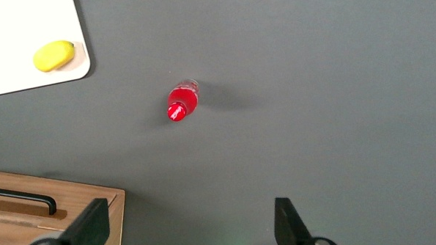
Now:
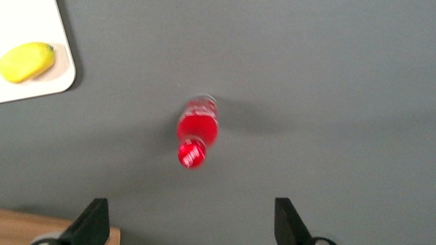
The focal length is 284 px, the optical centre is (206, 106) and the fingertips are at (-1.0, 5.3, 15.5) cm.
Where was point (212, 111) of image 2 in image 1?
[193, 89]
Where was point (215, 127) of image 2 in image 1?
[194, 99]
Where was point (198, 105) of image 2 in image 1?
[183, 86]
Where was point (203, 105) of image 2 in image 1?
[187, 85]
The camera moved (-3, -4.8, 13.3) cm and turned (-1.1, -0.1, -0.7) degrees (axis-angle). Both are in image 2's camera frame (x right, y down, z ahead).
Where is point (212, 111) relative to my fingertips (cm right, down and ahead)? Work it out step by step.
Match in image 1: (193, 89)
Lens distortion: small
Without the rotation = (193, 89) rotated by (1.1, 0.1, 0.7) degrees = (194, 83)
Disparity in y = 83 - 111 = -28 px
Pixels from centre = 83 - 106 = -23 px
Depth = (focal length * move down - pixels from centre * move ahead) / disparity = (284 * (-4.8) - (-23) * 13.3) / (-28) = (-1363.2 - (-305.9)) / (-28) = -1057.3 / (-28) = 37.8 cm
Right of the camera = (x - centre x) * depth / focal length = (212 - 206) * 37.8 / 284 = 0.8 cm
Down from the camera = (y - centre y) * depth / focal length = (111 - 106) * 37.8 / 284 = 0.7 cm
Offset = (right, down, depth) - fingertips = (0.8, 0.7, 37.8) - (-1.0, 5.3, 15.5) = (1.8, -4.6, 22.3) cm
Between the fingers? no
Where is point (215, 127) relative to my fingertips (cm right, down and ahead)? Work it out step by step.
Match in image 1: (194, 99)
Lens distortion: small
Without the rotation = (194, 99) rotated by (1.1, 0.1, 0.7) degrees = (195, 93)
Disparity in y = 93 - 127 = -34 px
Pixels from centre = 93 - 106 = -13 px
Depth = (focal length * move down - pixels from centre * move ahead) / disparity = (284 * (-4.8) - (-13) * 13.3) / (-34) = (-1363.2 - (-172.9)) / (-34) = -1190.3 / (-34) = 35.0 cm
Right of the camera = (x - centre x) * depth / focal length = (215 - 206) * 35.0 / 284 = 1.1 cm
Down from the camera = (y - centre y) * depth / focal length = (127 - 106) * 35.0 / 284 = 2.6 cm
Offset = (right, down, depth) - fingertips = (1.1, 2.6, 35.0) - (-1.0, 5.3, 15.5) = (2.1, -2.7, 19.5) cm
Between the fingers? no
